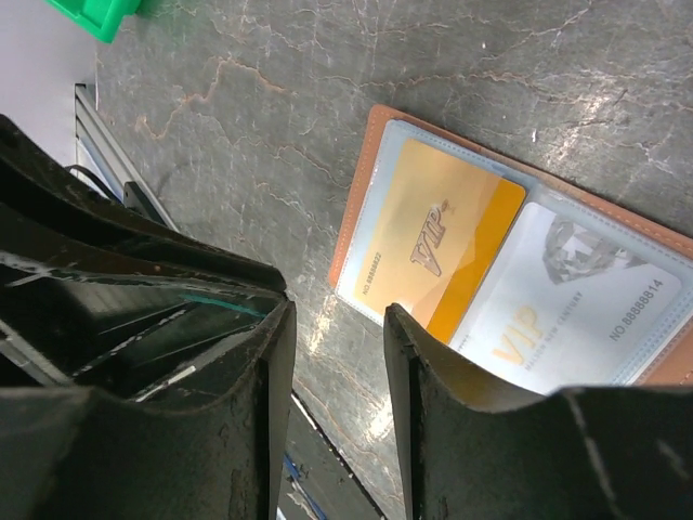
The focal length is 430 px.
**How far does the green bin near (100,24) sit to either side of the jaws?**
8.0 inches to the left.

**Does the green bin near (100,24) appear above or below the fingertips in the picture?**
The green bin near (100,24) appears above the fingertips in the picture.

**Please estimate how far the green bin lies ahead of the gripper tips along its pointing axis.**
Still 12.1 inches.

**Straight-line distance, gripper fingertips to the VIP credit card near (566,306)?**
That's about 3.2 inches.

